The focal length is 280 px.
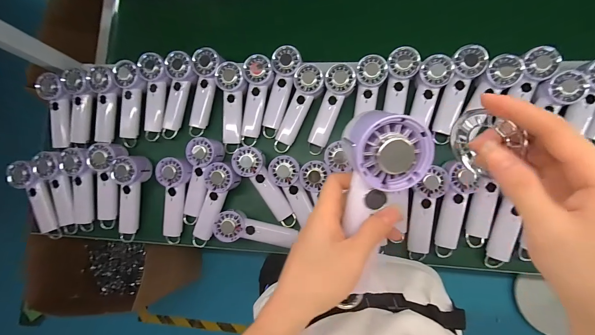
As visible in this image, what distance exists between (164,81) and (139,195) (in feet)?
0.90

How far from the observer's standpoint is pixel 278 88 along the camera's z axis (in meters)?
0.63

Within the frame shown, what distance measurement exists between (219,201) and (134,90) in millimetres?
339

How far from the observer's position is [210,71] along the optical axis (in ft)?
2.09

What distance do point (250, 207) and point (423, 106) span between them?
0.44 metres

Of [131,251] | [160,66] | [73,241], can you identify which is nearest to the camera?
[160,66]

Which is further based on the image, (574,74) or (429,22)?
(429,22)

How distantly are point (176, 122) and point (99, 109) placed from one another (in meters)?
0.20

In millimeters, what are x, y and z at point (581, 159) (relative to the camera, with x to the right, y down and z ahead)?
(168, -5, 168)

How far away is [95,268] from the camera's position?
1.17 metres

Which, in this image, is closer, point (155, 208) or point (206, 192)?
point (206, 192)

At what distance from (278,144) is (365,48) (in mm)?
785

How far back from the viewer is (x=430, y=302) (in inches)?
15.05

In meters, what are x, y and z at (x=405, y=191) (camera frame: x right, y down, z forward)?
(0.218, 0.049, 0.574)

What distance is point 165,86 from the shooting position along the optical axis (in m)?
0.68

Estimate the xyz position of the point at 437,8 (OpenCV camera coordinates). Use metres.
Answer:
(0.539, -0.608, 1.085)

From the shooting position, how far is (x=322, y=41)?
115.8 centimetres

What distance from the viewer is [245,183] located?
2.244ft

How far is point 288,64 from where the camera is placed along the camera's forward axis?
0.61 meters

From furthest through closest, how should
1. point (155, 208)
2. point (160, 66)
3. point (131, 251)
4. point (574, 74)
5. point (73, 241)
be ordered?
point (131, 251) → point (73, 241) → point (155, 208) → point (160, 66) → point (574, 74)

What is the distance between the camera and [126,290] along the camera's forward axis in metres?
1.21

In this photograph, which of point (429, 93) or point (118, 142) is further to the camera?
point (118, 142)

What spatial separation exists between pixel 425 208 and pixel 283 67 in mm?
413
